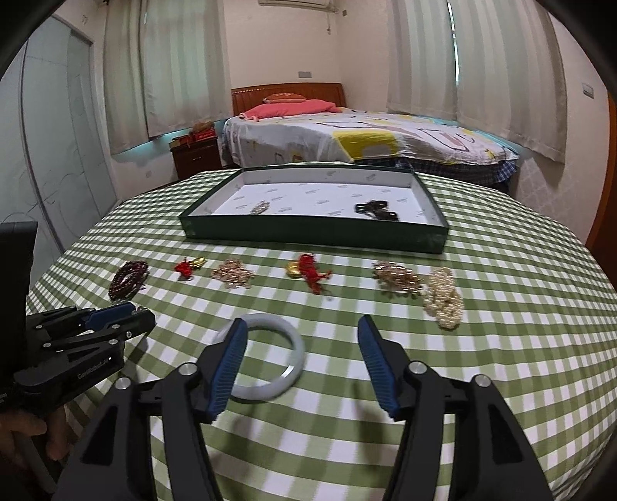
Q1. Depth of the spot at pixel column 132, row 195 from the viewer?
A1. 206.1 centimeters

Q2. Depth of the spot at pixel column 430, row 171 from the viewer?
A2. 72.8 centimeters

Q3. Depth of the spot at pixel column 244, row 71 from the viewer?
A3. 185.6 centimeters

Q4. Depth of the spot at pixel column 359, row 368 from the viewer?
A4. 14.4 centimeters

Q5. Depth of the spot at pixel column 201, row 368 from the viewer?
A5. 7.5 centimeters

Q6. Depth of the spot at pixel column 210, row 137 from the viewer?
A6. 184.4 centimeters

